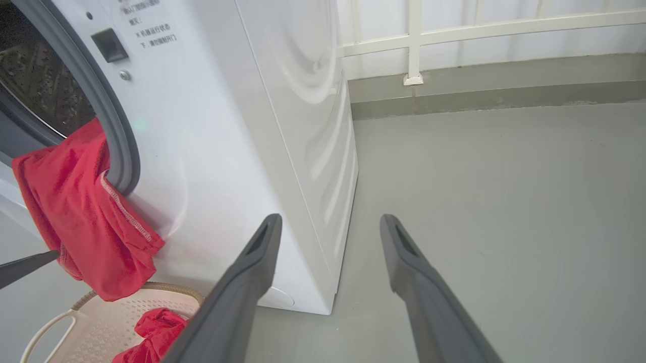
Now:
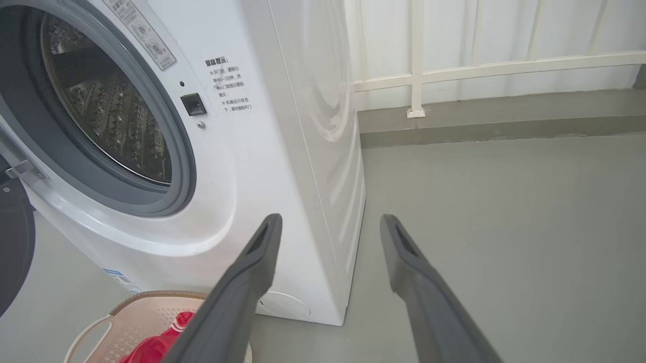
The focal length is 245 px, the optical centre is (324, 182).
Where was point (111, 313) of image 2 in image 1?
[73, 308]
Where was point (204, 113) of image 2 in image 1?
[125, 57]
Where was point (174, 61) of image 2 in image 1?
out of view
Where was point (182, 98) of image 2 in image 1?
[94, 37]
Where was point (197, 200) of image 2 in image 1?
[146, 180]
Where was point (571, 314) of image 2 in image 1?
[583, 297]
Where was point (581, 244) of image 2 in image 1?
[593, 220]
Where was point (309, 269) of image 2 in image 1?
[286, 258]
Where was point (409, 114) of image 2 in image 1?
[405, 81]
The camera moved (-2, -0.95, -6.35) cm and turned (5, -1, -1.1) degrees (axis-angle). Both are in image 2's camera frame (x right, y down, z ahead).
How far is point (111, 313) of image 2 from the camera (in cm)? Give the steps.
In image 1: (73, 308)
Lens distortion: too large to triangulate
Depth ≈ 42.9 cm
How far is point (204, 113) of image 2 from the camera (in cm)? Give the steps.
In image 1: (125, 57)
Lens distortion: too large to triangulate
Depth ≈ 24.6 cm
